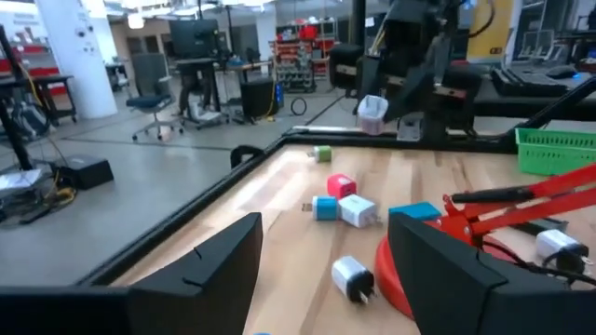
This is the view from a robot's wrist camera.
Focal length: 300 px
Q: Hand frame: the plug near (352, 277)'s up/down offset from the tool axis, in meters? Roughly is fine.
A: 0.14 m down.
Q: Where along the depth axis is the plug near (352, 277), counting from the camera, in meters? Roughly is fine.
A: 0.29 m.
Q: Sideways adjustment for the plug near (352, 277), in meters? Roughly is fine.
A: 0.04 m to the right.
